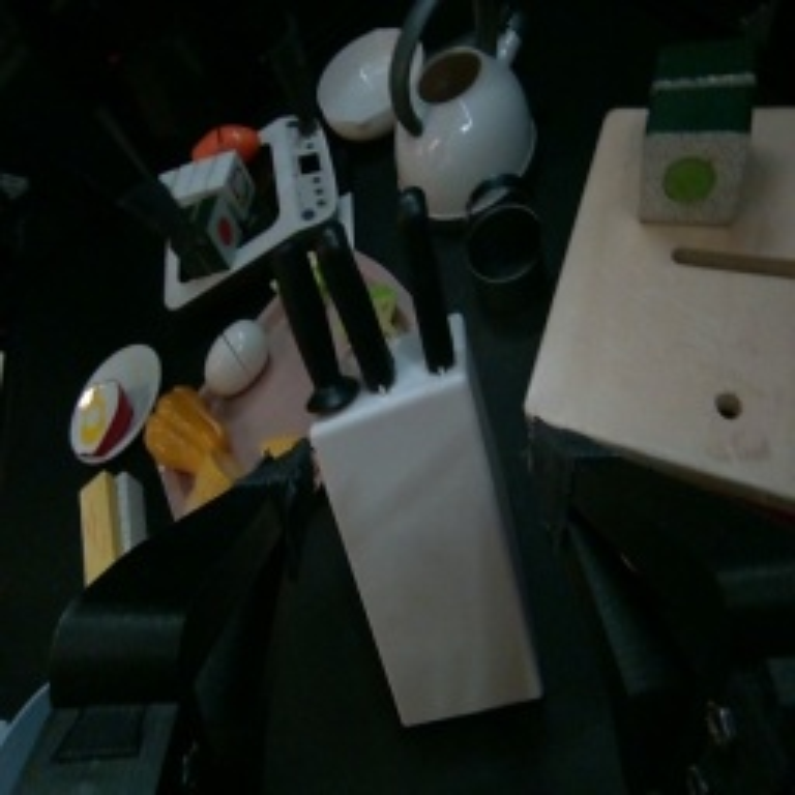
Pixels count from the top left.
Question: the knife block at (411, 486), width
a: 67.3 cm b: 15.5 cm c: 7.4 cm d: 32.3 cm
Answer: c

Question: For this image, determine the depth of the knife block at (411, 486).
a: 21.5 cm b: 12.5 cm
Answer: a

